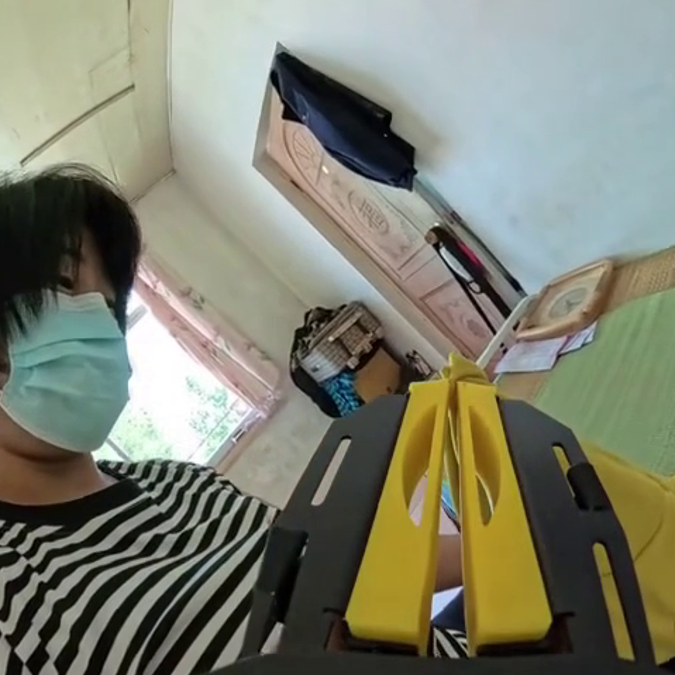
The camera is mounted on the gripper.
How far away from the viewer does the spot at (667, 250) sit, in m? 1.095 metres
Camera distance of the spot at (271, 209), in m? 3.064 metres
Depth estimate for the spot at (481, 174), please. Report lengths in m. 1.566 metres
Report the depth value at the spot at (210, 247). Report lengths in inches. 149.0 inches
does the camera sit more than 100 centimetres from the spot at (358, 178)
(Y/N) Y
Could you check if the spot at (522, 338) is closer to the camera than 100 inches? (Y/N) Y
